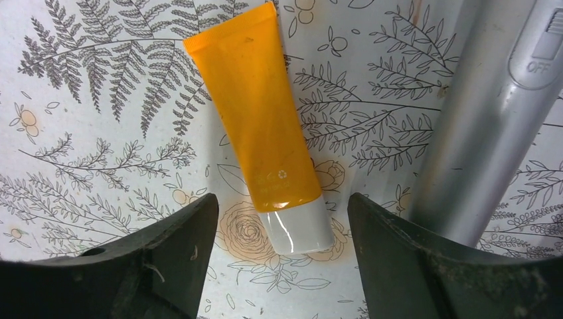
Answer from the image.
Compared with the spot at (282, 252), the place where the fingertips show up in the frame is higher.
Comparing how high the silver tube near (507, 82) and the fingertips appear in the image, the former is higher.
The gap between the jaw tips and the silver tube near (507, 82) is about 104 mm.
